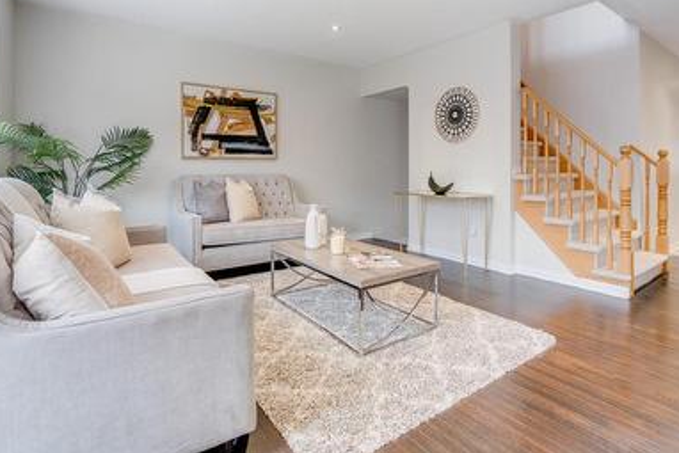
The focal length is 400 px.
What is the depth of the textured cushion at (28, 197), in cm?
222.3
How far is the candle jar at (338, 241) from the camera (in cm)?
276.4
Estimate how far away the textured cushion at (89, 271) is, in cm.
141.6
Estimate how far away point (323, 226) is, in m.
2.975
